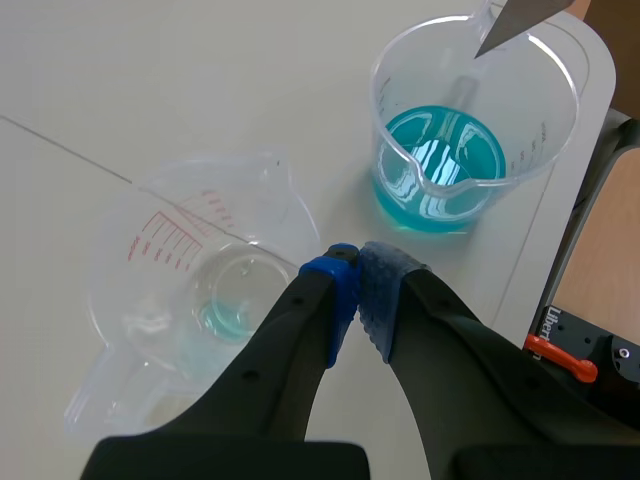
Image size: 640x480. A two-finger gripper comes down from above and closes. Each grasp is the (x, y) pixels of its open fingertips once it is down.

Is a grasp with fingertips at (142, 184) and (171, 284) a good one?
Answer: Yes

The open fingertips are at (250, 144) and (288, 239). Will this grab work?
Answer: No

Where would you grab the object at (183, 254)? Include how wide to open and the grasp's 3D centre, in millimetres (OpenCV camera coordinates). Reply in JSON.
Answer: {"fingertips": [[95, 222], [215, 243]], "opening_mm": 62, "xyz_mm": [-82, -7, 190]}

